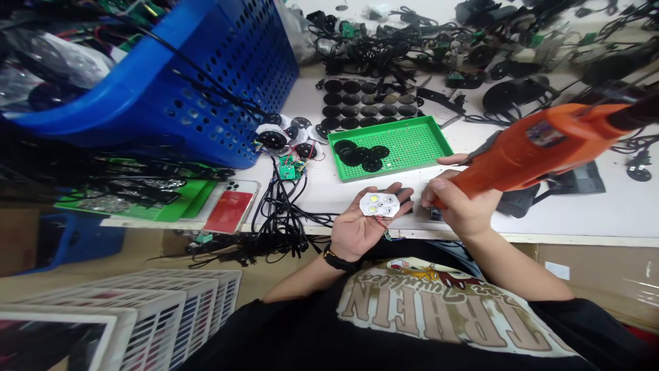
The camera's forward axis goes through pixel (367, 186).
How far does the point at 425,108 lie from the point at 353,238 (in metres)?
0.446

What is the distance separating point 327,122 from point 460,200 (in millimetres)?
401

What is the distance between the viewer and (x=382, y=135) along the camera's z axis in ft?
1.285

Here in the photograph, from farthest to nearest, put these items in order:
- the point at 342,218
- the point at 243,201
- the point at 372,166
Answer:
the point at 243,201 > the point at 372,166 > the point at 342,218

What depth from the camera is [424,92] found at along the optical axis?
0.423 meters

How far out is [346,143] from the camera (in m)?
0.390

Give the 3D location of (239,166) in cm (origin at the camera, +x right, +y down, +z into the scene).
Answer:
(-28.9, -6.1, 37.5)

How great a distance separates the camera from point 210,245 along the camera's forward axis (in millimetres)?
632

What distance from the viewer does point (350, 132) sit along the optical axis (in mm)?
390

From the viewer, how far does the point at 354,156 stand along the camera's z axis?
376 millimetres

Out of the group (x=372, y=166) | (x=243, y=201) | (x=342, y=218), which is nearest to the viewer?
(x=342, y=218)

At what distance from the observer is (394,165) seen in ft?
1.195

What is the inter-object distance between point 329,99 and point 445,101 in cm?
29.7

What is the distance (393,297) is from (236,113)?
1.447ft

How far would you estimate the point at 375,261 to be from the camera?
1.011 ft

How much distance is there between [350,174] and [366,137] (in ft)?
0.411

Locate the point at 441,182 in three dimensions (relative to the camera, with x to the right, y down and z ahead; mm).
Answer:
(70, -7, 159)

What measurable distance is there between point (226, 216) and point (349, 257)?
1.097 feet

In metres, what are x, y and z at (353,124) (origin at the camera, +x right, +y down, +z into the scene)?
(-0.035, -0.209, 0.415)

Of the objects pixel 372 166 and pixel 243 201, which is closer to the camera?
pixel 372 166

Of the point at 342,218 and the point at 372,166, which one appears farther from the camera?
the point at 372,166

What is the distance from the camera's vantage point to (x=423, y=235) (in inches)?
12.48
